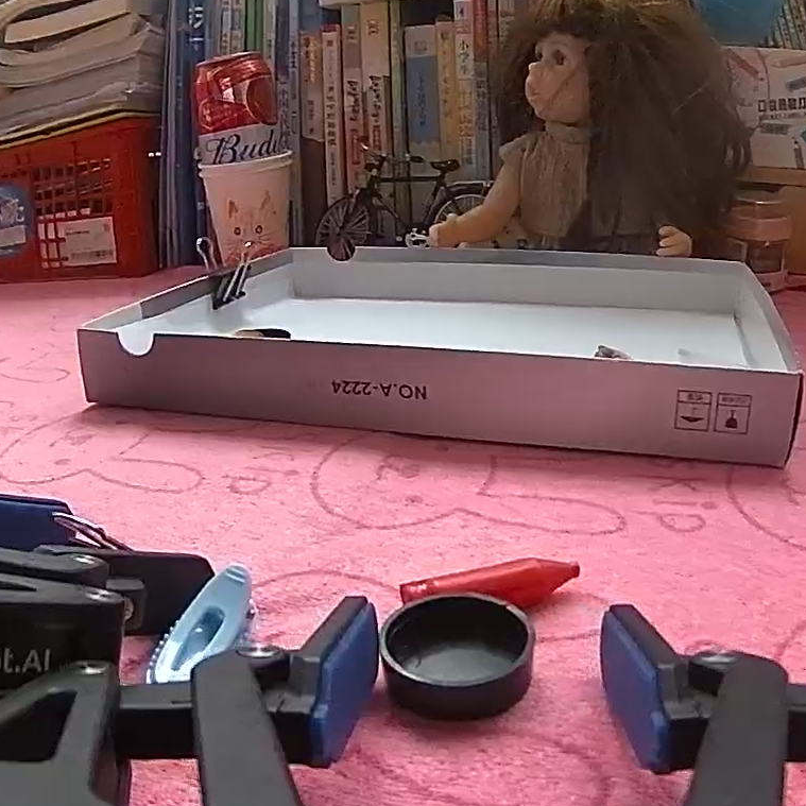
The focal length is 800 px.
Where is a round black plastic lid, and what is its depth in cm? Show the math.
Pixel: (456, 652)
Edge pixels: (457, 594), (457, 719)
Size in the image = 719 - 594 = 125 px
Physical size ~ 2.6 cm
Depth = focal length * physical size / size in the image = 800 * 2.6 / 125 = 16.6 cm
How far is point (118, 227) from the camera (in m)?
0.657
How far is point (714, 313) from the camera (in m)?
0.479
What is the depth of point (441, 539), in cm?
23.1
